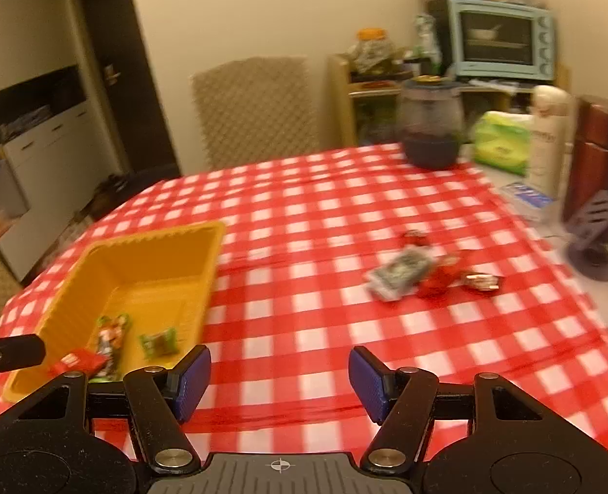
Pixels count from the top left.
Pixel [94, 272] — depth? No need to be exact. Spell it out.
forty-five centimetres
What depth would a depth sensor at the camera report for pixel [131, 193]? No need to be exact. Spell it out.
two hundred ninety centimetres
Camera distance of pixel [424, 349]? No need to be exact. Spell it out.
thirty-three centimetres
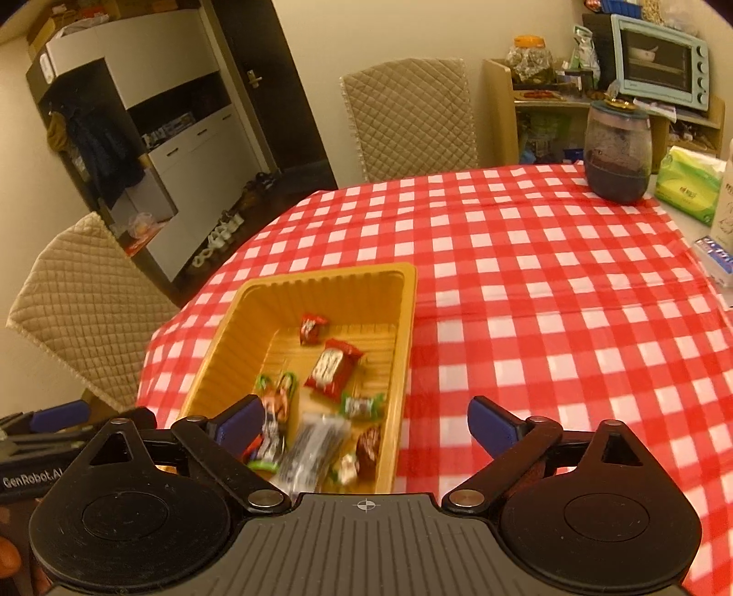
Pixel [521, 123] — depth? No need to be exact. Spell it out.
one hundred eleven centimetres
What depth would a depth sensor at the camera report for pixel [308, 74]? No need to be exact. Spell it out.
one hundred sixteen centimetres
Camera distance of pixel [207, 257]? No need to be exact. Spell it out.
two hundred twenty-one centimetres
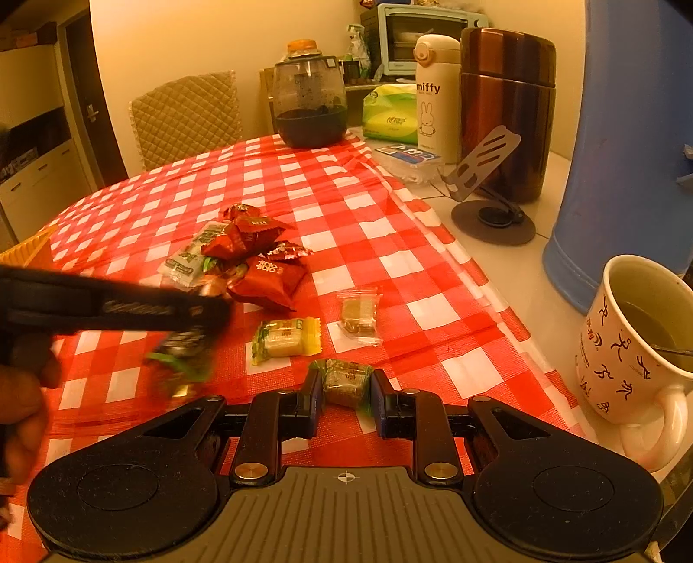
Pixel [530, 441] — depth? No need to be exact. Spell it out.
six centimetres
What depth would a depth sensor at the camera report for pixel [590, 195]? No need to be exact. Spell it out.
seventeen centimetres
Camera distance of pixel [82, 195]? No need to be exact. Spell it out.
two hundred twenty-three centimetres
